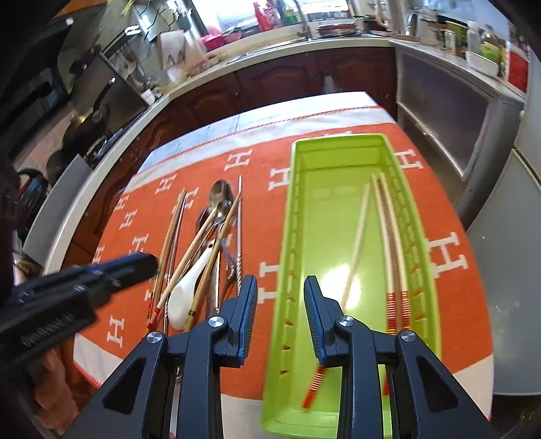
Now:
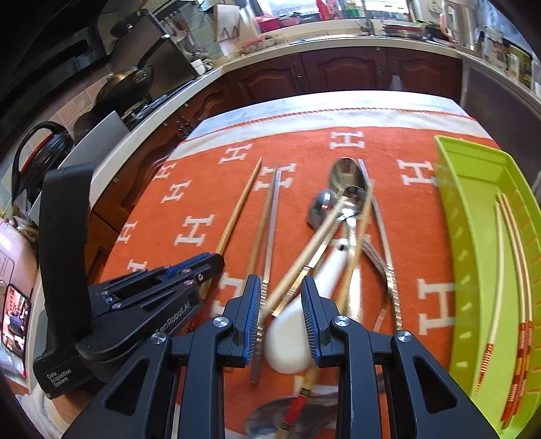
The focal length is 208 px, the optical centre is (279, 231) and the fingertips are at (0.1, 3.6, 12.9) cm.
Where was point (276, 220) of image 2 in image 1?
[178, 234]
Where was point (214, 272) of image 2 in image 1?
[143, 277]
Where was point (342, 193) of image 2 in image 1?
[215, 207]
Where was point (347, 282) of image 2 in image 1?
[207, 271]
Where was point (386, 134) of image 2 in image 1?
[270, 147]
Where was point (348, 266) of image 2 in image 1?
[210, 259]
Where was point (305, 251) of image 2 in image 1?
[186, 252]
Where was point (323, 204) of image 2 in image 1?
[200, 218]
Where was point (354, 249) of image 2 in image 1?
[215, 246]
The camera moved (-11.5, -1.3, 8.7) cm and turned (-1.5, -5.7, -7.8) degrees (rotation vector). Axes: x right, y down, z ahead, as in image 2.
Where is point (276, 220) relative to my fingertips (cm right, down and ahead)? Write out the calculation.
Same point in image 1: (178, 234)
Lens distortion: too large to triangulate
Depth by eye ≈ 21.5 cm
Right of the camera = (x - centre x) * depth / focal length = (276 - 279) * 21.5 / 208 = -0.3 cm
Down from the camera = (y - centre y) * depth / focal length = (220 - 231) * 21.5 / 208 = -1.1 cm
Offset = (right, down, depth) - fingertips = (-0.3, -1.1, 21.5) - (0.1, 3.6, 12.9) = (-0.4, -4.7, 8.6) cm
Between the fingers? no
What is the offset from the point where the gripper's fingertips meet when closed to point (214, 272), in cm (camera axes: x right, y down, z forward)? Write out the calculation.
Same point in image 1: (143, 277)
Lens distortion: too large to triangulate
Depth by eye ≈ 17.8 cm
Right of the camera ≈ -5.9 cm
Down from the camera ≈ 3.7 cm
Offset = (right, down, depth) - fingertips = (-5.9, 3.7, 17.8) - (0.1, 3.6, 12.9) = (-6.0, 0.1, 4.9) cm
Between the fingers? no
